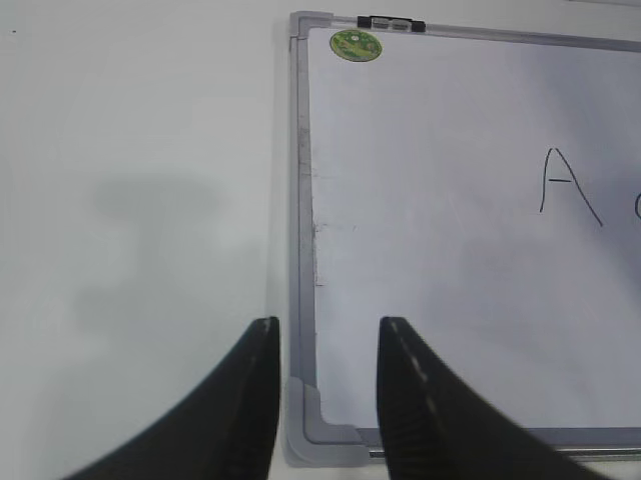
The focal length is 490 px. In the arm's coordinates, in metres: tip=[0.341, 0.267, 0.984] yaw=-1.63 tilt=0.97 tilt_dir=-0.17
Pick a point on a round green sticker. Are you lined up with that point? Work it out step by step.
Round green sticker: at (356, 43)
Spot straight below the gripper: (273, 463)
Gap right in the image ≈ 0.058 m
Gap up in the image ≈ 0.372 m
Image right, in the arm's axes = (cos(yaw), sin(yaw)) = (cos(-1.63), sin(-1.63)) = (-0.059, -0.998)
Image up, in the arm's axes = (-sin(yaw), cos(yaw)) = (0.998, -0.059)
Move = gap right × image right + gap up × image up = 0.058 × (-0.059, -0.998) + 0.372 × (0.998, -0.059) = (0.368, -0.080) m
Target = tip + move = (0.341, 0.267) + (0.368, -0.080) = (0.709, 0.187) m
Length of the move = √(0.368² + (-0.080)²) = 0.377 m
Lined up (within 0.02 m)? 0.377 ≥ 0.02, so no
